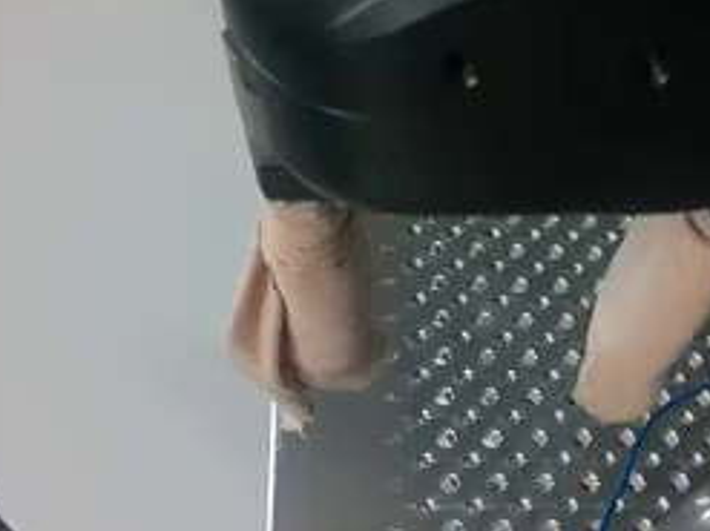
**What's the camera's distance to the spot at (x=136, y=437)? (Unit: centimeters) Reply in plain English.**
Its depth is about 37.5 cm.

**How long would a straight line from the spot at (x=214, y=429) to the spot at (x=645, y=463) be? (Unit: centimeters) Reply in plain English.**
Roughly 18.8 cm in a straight line.

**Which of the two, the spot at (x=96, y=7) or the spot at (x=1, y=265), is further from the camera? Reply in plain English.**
The spot at (x=96, y=7), by depth.

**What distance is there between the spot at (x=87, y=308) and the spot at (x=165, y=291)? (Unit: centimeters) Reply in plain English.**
I'd say 3.4 cm.

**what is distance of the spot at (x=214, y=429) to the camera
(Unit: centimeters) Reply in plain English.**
The spot at (x=214, y=429) sits about 37.8 cm away.

